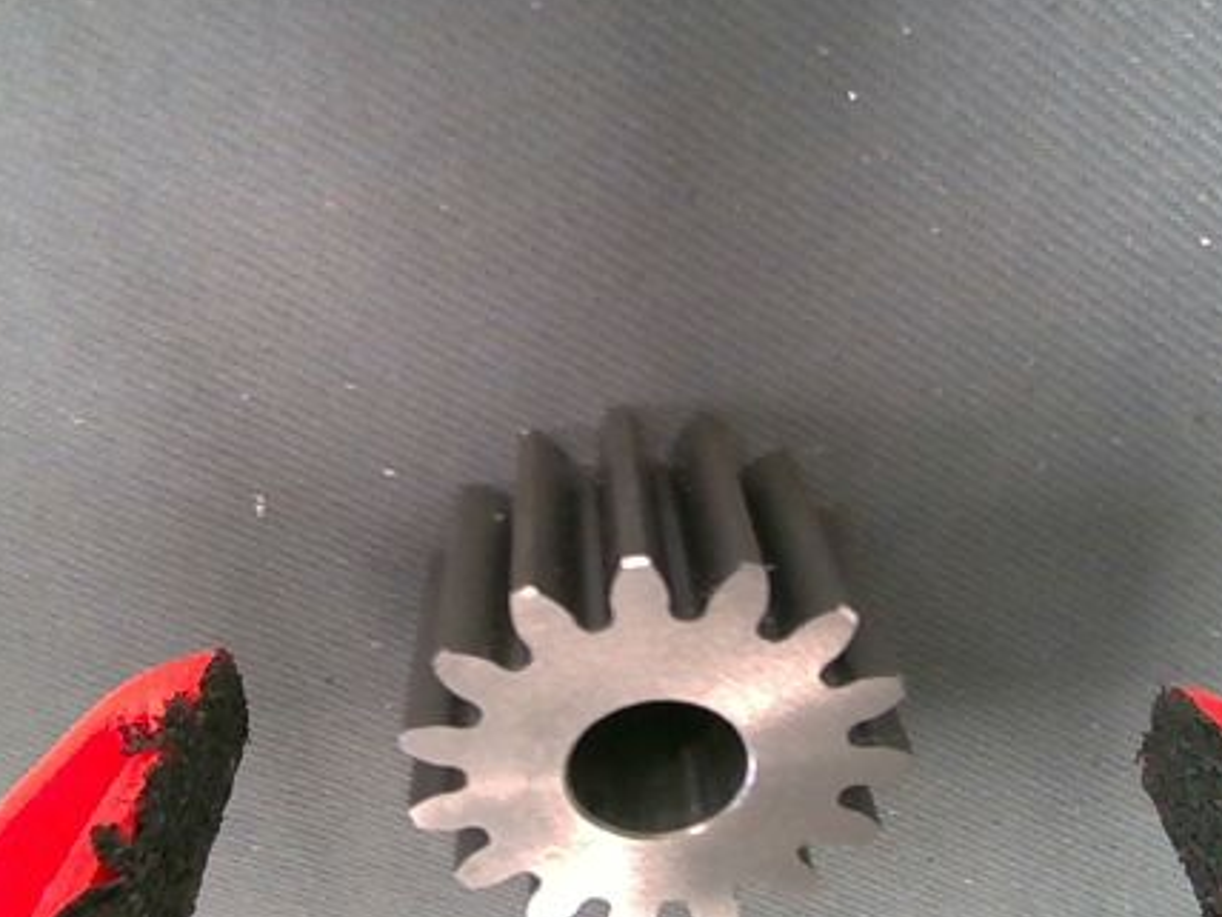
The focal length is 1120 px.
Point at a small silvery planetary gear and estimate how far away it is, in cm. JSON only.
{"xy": [738, 732], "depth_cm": 8.7}
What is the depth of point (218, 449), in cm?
9.8
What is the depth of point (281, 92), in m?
0.084
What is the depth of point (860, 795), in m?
0.091
